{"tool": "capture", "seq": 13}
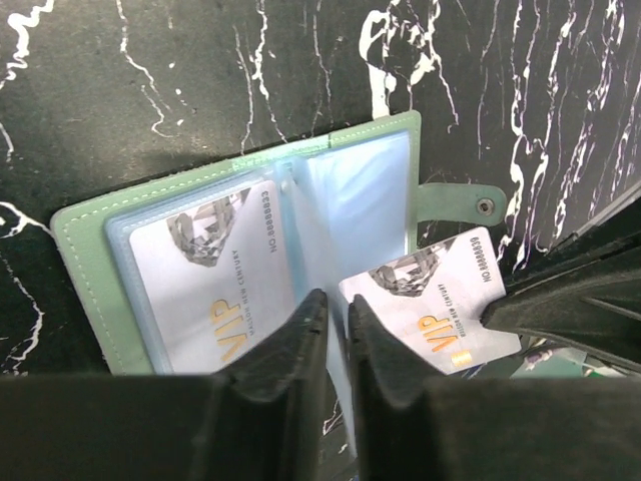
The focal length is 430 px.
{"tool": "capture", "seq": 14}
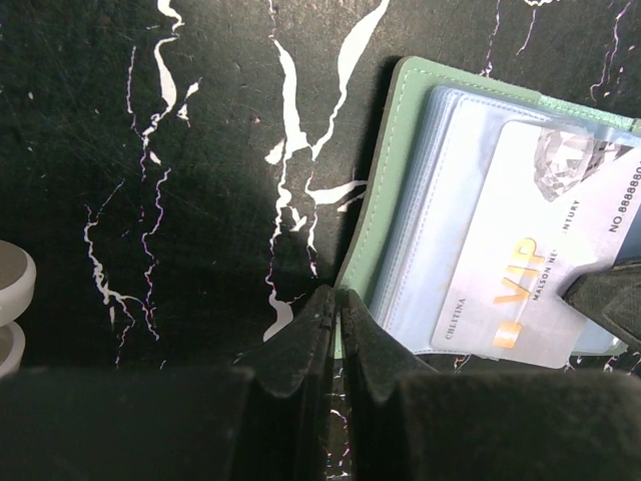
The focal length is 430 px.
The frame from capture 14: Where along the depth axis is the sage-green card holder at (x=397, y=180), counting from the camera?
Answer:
Around 0.13m.
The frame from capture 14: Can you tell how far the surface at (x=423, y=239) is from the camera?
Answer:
Around 0.14m.
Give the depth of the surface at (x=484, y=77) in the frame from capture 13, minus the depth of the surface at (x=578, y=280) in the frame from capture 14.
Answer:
0.09m.
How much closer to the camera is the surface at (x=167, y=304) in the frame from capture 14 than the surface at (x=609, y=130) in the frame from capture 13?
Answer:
0.29m.
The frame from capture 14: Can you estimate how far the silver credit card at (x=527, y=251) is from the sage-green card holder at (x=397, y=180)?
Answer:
Around 0.05m.
